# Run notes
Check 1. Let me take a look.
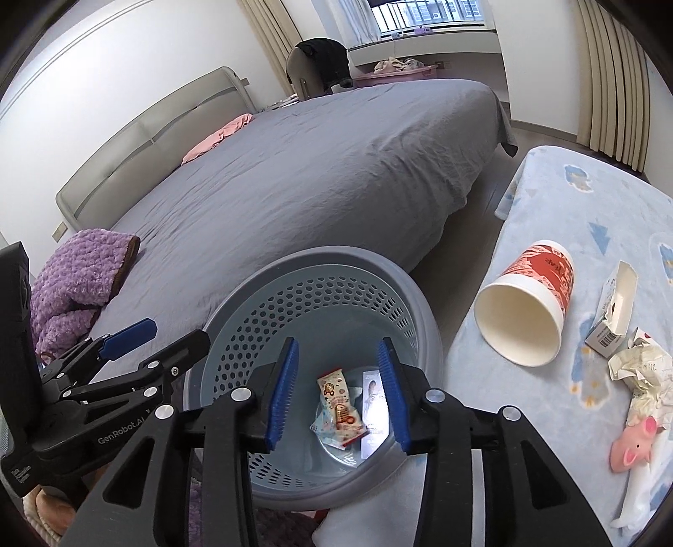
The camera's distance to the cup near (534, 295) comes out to five inches.
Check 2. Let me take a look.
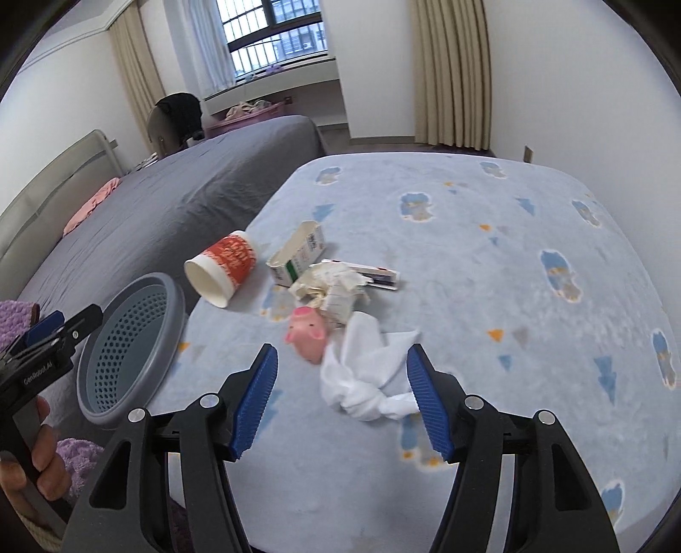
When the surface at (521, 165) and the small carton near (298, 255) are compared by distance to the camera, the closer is the small carton near (298, 255).
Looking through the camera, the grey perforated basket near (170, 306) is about eleven inches away.
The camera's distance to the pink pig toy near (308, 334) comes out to eight inches.
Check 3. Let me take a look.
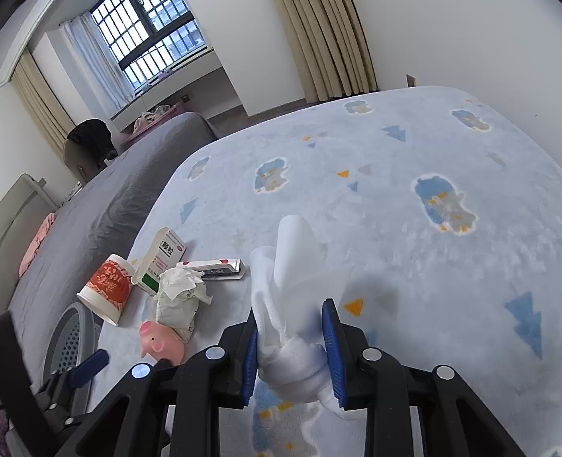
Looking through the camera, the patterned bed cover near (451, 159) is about nine inches away.
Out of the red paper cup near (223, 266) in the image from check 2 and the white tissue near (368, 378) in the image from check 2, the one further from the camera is the red paper cup.
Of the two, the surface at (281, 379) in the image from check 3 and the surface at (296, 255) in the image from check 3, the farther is the surface at (296, 255) in the image from check 3.
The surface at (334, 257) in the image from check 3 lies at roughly eight inches from the camera.
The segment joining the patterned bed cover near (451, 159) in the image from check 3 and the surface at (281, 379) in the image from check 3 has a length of twelve inches.
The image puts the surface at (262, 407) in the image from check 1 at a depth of three inches.
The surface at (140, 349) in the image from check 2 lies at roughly sixteen inches from the camera.
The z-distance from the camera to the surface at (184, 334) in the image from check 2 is eleven inches.
